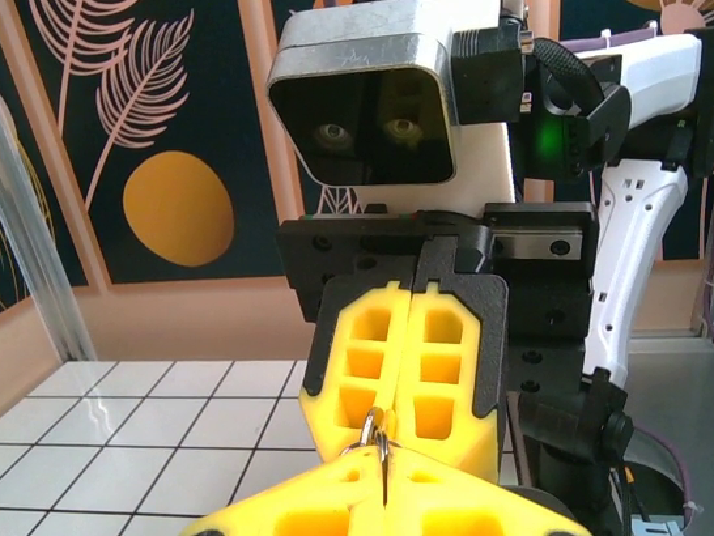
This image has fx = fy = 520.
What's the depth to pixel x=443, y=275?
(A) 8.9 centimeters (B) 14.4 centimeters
(B) 14.4 centimeters
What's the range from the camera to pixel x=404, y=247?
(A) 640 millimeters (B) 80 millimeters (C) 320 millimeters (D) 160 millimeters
(D) 160 millimeters
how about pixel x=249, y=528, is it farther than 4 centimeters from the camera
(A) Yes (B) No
(A) Yes
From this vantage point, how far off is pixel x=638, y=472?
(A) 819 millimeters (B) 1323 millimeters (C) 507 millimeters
(C) 507 millimeters
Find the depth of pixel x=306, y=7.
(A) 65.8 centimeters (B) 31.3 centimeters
(A) 65.8 centimeters
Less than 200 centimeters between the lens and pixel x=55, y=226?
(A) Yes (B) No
(A) Yes
